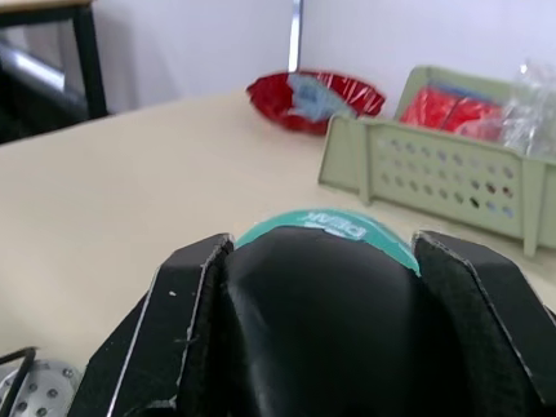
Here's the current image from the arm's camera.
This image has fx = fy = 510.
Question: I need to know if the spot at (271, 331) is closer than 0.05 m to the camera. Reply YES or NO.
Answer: NO

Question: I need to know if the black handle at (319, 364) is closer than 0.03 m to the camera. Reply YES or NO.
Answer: NO

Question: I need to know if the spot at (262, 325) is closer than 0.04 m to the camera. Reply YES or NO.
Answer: NO

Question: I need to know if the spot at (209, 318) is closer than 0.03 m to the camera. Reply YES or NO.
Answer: NO

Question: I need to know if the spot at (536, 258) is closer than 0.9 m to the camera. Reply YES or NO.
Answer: YES

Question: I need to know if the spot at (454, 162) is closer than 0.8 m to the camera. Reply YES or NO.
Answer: YES

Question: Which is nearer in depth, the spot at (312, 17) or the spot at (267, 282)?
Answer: The spot at (267, 282)

